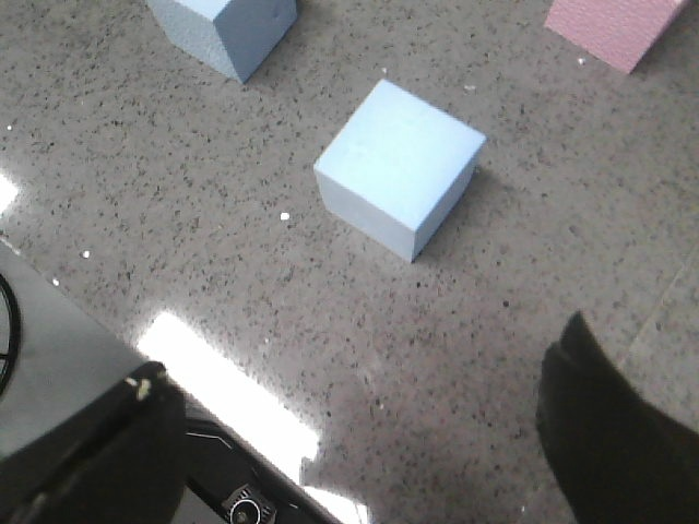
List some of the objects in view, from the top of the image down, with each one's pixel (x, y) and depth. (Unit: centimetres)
1. pink cube: [618, 33]; 30.2 cm
2. light blue cube: [234, 37]; 30.5 cm
3. light blue cube: [397, 168]; 25.0 cm

